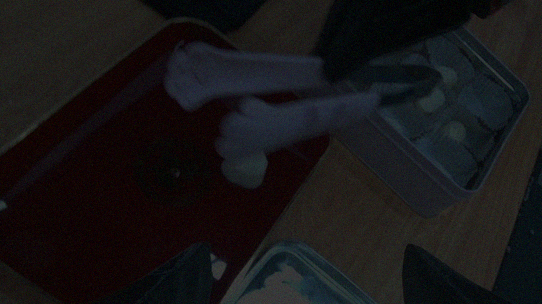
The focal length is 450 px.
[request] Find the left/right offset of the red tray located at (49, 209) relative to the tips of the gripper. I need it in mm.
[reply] 168 mm to the left
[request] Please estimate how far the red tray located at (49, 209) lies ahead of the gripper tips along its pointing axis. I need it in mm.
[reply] 99 mm
